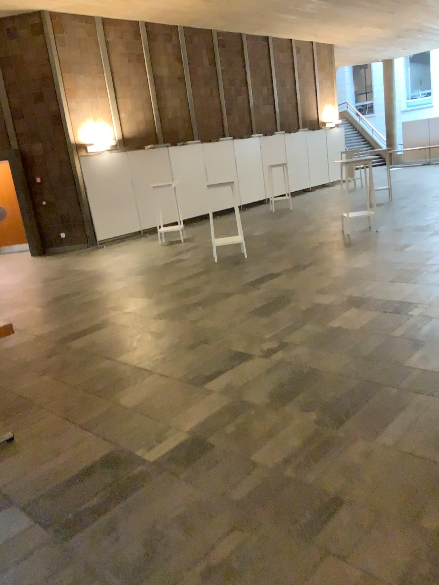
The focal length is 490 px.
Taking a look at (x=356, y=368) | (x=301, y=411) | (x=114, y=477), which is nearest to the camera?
(x=114, y=477)

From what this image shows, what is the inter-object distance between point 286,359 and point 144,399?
1.09 m

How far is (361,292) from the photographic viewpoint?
4809 mm

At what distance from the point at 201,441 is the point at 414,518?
117cm

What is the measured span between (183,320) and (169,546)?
285 cm

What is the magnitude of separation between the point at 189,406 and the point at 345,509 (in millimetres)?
1286

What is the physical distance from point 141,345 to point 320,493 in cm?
241

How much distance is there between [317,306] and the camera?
15.1 ft

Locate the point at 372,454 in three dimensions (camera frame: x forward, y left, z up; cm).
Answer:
(242, -76, -84)

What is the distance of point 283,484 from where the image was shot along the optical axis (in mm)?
2289

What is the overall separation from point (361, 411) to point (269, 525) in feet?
3.34

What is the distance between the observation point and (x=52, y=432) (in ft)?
10.0

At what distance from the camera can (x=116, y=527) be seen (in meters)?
2.16

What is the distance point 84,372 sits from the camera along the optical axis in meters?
3.88

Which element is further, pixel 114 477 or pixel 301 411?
pixel 301 411

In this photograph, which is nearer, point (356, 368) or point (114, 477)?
point (114, 477)

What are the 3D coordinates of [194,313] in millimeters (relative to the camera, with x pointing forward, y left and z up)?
(4898, 241, -271)

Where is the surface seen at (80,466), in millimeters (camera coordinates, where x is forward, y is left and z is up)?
(2654, 752, -979)

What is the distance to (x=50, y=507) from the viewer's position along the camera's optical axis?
7.70 ft

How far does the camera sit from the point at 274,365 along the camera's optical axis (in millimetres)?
3557

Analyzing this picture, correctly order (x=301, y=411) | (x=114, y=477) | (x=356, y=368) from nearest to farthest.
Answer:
(x=114, y=477) → (x=301, y=411) → (x=356, y=368)

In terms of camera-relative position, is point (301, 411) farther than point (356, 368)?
No

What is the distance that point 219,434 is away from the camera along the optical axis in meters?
2.78
